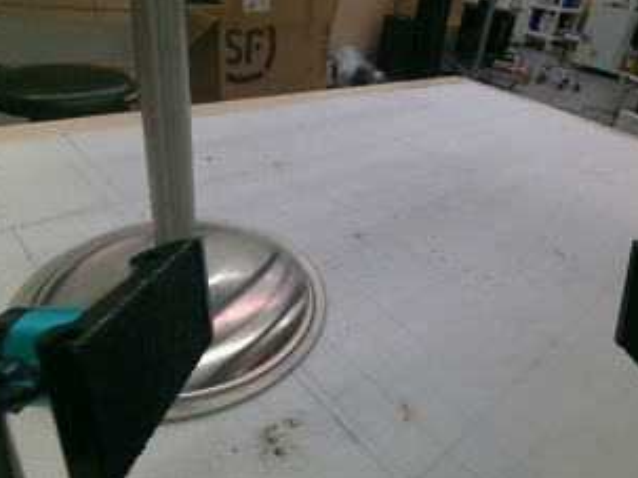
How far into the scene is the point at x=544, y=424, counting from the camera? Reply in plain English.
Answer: Roughly 7.6 in.
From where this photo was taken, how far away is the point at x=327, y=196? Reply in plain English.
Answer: Around 14.0 in.
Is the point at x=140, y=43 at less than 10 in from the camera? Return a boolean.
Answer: true
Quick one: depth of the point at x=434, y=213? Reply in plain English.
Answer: The point at x=434, y=213 sits about 13.7 in away.
